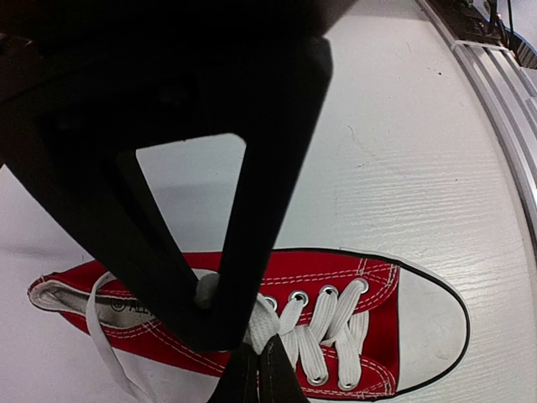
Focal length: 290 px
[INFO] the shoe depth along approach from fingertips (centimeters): 2.1
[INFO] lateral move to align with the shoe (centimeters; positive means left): -5.6
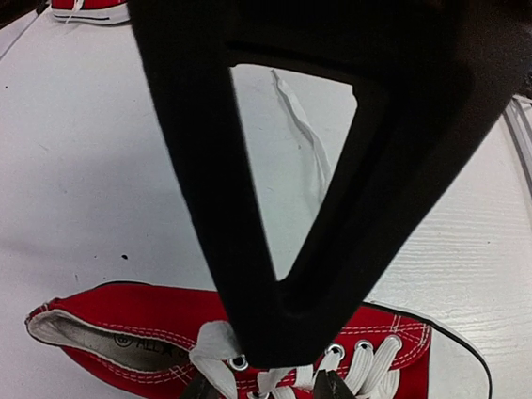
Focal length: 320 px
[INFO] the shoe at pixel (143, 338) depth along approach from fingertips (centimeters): 3.8
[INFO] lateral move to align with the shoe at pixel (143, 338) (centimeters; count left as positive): +6.1
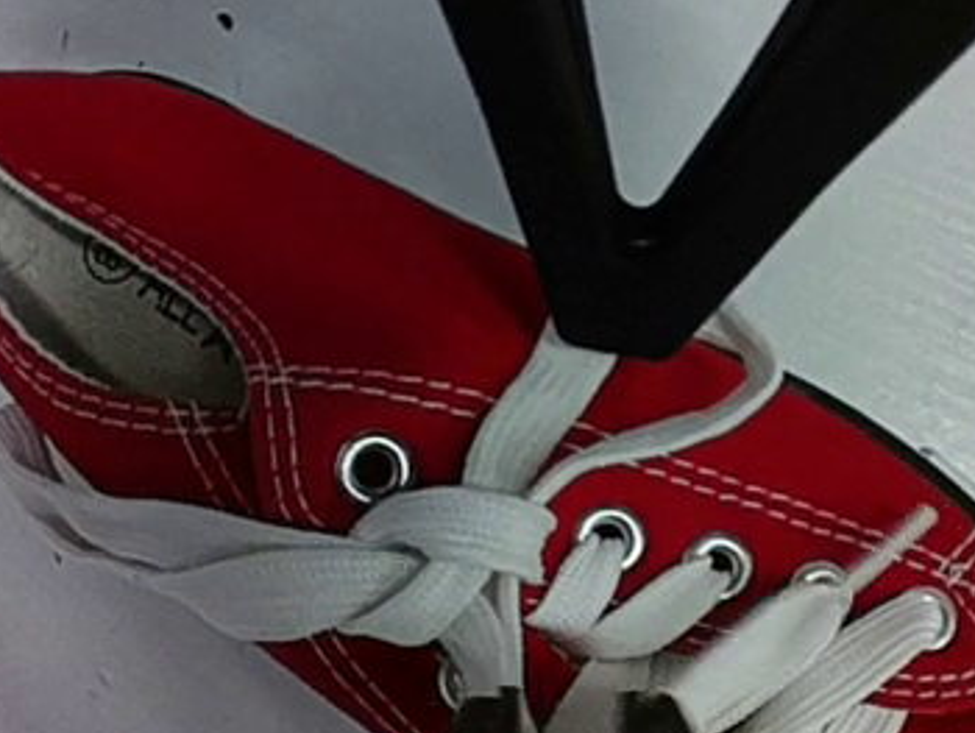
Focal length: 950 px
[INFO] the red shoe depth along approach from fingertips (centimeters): 3.8
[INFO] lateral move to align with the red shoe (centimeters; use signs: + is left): +4.2
